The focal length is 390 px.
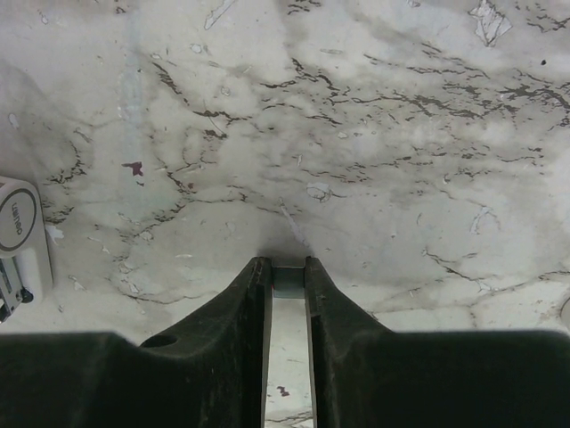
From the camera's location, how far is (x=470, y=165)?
12.4 centimetres

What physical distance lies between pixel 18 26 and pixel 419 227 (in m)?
0.138

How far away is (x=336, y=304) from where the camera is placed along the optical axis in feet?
0.308

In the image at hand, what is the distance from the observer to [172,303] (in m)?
0.168

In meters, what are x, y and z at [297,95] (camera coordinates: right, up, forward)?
(0.004, 0.035, 0.115)

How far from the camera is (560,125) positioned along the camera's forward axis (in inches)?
4.51

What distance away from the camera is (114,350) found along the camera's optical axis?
3.5cm

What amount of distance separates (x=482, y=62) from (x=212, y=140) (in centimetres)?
8.3

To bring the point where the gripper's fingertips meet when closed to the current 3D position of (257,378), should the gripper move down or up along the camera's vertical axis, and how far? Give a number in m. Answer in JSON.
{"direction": "down", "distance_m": 0.024}

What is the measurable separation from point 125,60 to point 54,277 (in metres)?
0.101

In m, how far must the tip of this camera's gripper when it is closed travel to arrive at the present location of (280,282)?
0.010

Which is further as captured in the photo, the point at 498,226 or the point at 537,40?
the point at 498,226

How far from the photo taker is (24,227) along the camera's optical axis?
135 mm

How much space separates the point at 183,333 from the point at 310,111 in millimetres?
73

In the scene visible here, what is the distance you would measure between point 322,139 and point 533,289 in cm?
10.9

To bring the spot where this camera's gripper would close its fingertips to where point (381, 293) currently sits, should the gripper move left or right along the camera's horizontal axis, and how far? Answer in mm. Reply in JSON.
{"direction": "right", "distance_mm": 39}

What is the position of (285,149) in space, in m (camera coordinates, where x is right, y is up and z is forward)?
(0.000, 0.021, 0.125)

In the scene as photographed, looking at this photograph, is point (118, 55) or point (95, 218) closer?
point (118, 55)

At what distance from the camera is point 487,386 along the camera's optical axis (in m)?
0.030

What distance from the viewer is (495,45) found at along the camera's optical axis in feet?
0.340

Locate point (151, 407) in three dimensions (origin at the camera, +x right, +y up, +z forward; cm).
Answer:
(-1.5, -2.1, 4.3)

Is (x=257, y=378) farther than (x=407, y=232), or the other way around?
(x=407, y=232)

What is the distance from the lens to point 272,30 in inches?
4.15

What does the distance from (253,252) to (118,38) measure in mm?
83

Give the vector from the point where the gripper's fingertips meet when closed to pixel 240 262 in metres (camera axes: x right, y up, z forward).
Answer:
(-0.018, 0.001, 0.004)
